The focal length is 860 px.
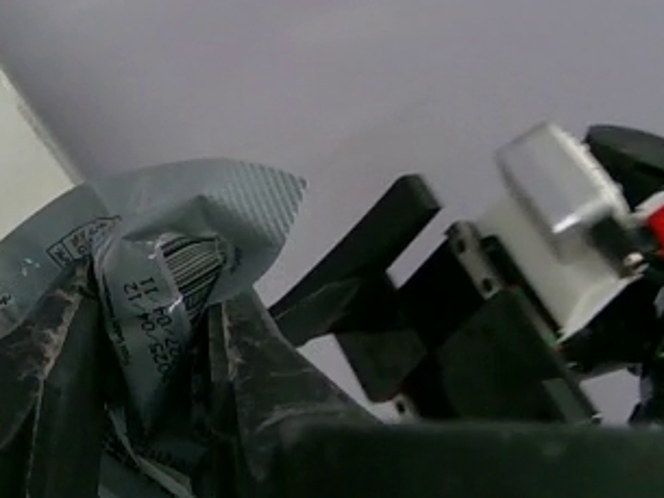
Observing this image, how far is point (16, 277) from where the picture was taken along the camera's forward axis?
12.5 cm

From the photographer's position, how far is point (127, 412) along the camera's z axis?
0.418 ft

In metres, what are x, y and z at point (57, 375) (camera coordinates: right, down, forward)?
(-0.031, 0.014, 0.095)

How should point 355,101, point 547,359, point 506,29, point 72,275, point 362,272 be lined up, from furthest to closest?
point 355,101, point 506,29, point 362,272, point 547,359, point 72,275

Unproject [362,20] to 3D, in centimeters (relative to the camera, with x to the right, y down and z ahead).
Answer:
(2.1, -16.6, 62.0)

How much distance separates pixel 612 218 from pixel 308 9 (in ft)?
1.191

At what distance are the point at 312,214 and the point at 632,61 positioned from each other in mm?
258

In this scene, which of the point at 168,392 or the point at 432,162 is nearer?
the point at 168,392

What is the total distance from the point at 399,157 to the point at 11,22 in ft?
1.079

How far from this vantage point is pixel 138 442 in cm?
12.8

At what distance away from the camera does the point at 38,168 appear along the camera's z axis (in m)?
0.625

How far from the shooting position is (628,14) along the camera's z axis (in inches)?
23.32

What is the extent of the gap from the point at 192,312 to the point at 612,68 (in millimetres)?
547

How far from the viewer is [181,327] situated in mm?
124

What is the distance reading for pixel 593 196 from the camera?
12.41 inches

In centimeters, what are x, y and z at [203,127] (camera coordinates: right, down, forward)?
(-10.3, -9.8, 67.8)

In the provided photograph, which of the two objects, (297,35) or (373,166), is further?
(373,166)

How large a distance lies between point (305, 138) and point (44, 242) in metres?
0.555

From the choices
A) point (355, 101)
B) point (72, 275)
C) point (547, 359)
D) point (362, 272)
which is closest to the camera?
point (72, 275)

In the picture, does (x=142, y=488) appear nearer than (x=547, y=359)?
Yes

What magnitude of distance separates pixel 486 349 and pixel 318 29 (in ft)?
1.119

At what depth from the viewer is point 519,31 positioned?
61.0 cm

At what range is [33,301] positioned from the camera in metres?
0.124
